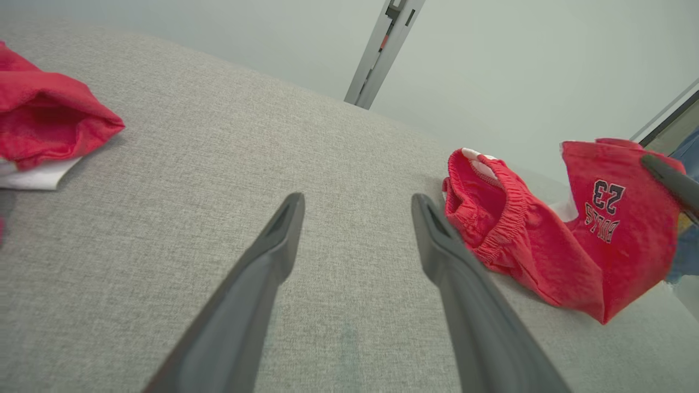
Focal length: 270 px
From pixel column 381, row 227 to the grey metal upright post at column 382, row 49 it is 22 inches.
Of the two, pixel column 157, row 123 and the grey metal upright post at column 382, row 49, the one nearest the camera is pixel column 157, row 123.
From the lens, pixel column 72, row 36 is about 10 inches away.
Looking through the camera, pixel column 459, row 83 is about 28 inches away.
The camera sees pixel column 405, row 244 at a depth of 9 inches.
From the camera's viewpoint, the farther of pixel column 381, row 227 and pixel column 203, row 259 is pixel column 381, row 227.
